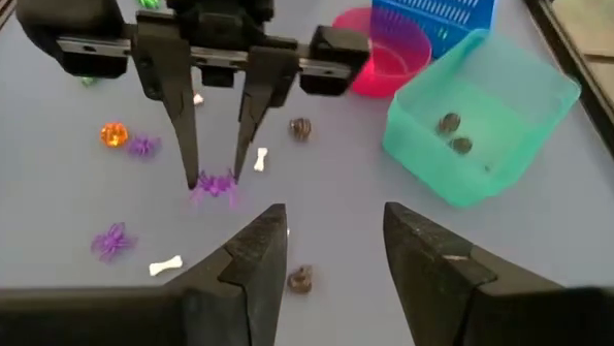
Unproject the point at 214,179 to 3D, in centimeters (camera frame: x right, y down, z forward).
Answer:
(-5.0, 0.3, 18.0)

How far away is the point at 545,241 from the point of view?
1.066ft

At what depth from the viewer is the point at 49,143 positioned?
0.312m

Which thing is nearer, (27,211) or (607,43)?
(27,211)

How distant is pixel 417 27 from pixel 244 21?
286 mm

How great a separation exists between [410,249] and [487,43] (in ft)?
1.283

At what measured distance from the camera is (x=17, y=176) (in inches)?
11.51

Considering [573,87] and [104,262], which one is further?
[573,87]

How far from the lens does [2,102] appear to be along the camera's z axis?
32.8 centimetres

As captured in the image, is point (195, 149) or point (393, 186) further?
point (393, 186)

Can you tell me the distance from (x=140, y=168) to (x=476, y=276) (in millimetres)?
312

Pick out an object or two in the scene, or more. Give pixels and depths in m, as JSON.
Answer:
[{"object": "orange pumpkin", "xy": [112, 135], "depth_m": 0.317}]

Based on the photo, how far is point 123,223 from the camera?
283 mm

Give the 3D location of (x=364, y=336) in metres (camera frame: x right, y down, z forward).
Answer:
(0.045, 0.127, 0.262)

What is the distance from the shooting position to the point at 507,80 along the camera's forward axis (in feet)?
1.285

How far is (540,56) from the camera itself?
1.561 ft

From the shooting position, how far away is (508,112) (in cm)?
40.7

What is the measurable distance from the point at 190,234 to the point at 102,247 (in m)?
0.069
